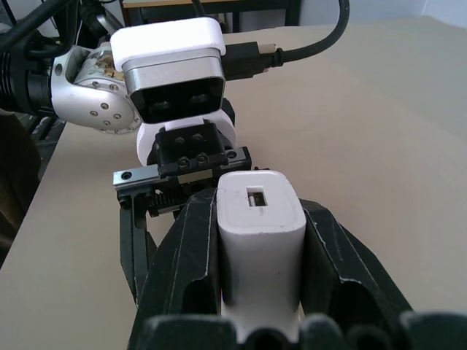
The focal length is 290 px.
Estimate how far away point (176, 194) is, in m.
0.158
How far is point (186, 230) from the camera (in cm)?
6.8
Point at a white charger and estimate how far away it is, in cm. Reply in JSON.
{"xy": [261, 222], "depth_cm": 7.0}
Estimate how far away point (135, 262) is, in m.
0.117
